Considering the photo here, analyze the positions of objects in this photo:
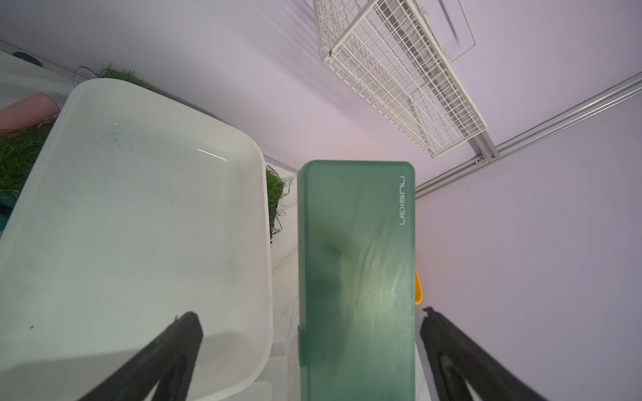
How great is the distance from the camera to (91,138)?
29.7cm

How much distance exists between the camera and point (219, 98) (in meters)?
0.434

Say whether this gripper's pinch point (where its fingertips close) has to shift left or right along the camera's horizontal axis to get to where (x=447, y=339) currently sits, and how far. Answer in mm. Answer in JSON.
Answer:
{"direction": "right", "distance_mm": 47}

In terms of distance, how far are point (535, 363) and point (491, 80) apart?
63.8 cm

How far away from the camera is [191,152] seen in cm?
39.1

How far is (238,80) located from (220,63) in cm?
3.8

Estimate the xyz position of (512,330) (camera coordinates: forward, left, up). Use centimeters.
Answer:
(59.1, -51.8, -32.8)

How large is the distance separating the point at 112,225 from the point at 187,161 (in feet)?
0.455

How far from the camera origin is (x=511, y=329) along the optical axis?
1.941 feet

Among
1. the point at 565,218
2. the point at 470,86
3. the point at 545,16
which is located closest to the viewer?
the point at 545,16

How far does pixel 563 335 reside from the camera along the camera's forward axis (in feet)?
1.728

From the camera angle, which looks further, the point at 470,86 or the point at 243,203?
the point at 470,86

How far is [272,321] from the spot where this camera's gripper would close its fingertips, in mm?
243

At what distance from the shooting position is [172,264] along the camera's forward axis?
12.33 inches

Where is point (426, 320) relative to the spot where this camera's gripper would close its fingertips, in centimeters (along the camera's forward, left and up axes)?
(0.1, -4.7, 0.1)

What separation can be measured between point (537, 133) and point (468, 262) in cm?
38.3

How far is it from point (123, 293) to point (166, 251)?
0.207 feet

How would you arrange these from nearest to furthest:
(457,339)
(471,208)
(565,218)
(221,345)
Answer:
(457,339) < (221,345) < (565,218) < (471,208)

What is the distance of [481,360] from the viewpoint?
0.068 meters

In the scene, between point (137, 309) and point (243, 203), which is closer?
point (137, 309)

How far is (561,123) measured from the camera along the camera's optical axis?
1.898 ft

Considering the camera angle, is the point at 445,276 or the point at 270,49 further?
the point at 445,276

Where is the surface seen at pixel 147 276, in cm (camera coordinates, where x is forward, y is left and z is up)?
(28.9, 21.6, -9.5)

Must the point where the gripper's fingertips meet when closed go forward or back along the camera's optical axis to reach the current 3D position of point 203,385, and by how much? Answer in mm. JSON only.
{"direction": "forward", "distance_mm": 153}

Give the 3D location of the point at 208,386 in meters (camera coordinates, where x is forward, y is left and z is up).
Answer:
(0.246, 0.118, -0.194)

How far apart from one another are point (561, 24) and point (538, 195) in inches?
15.31

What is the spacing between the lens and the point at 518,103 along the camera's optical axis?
1.741 feet
